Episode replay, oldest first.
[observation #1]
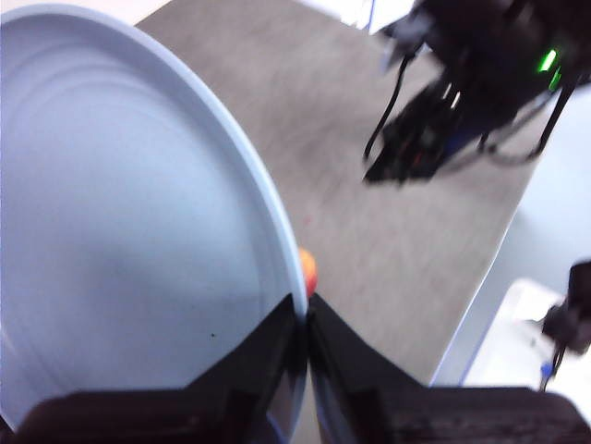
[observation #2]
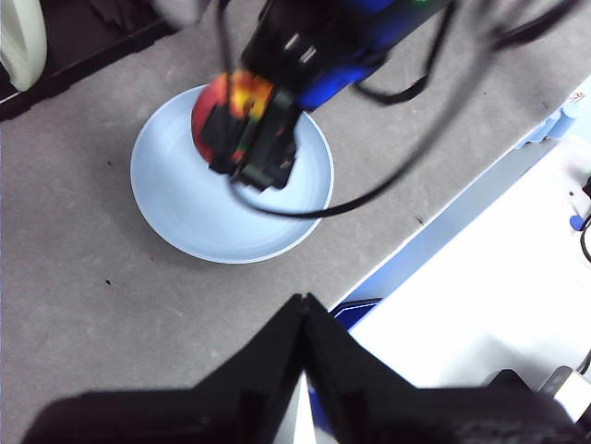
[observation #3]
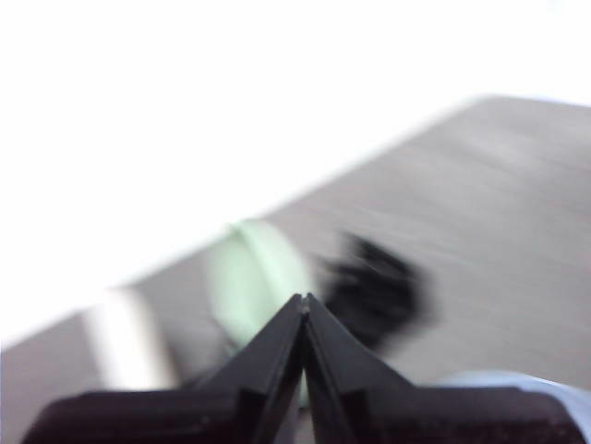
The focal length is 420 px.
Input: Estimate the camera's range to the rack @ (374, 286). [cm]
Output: 54.1
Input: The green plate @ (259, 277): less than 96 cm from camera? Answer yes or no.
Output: Yes
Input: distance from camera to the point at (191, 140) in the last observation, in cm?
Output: 69.9
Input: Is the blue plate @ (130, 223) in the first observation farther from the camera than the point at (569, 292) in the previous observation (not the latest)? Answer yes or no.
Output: No
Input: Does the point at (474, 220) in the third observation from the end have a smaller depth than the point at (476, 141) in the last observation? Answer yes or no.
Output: Yes
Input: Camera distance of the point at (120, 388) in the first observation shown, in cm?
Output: 18.5
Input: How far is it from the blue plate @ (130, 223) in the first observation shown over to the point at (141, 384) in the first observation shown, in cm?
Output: 7.3
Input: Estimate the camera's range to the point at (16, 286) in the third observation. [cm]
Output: 63.9
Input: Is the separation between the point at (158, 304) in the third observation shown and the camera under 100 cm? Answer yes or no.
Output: Yes
